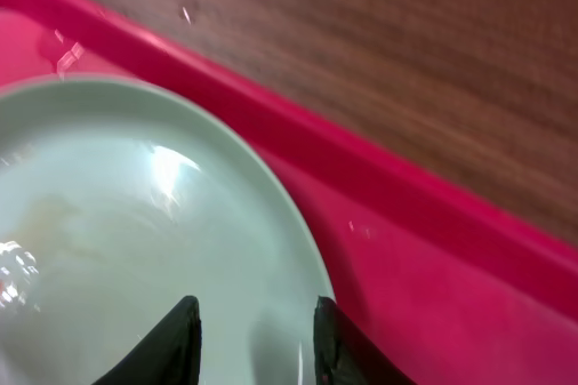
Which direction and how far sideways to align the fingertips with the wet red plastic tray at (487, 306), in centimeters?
7cm right
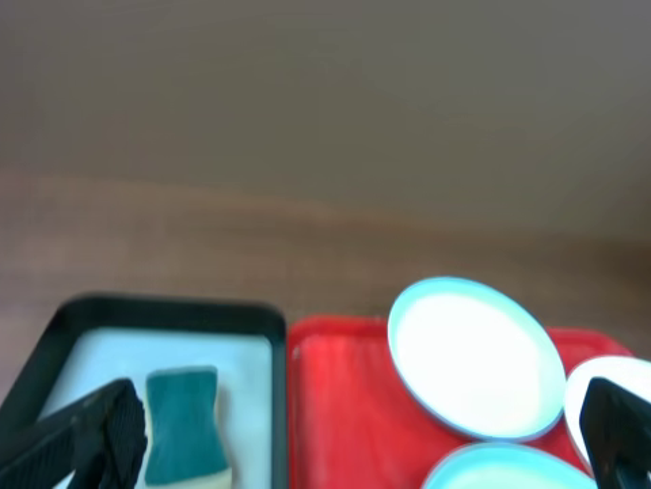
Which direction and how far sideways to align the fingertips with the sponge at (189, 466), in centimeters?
11cm left
